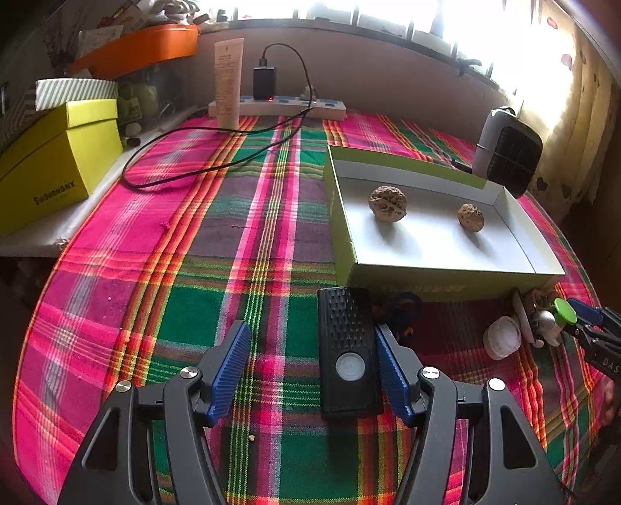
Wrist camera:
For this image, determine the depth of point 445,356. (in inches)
4.8 inches
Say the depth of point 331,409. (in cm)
8.7 centimetres
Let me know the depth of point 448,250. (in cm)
18.1 centimetres
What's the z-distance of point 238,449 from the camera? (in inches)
3.3 inches
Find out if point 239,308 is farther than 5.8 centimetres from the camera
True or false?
true
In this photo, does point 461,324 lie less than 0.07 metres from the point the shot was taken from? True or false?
false
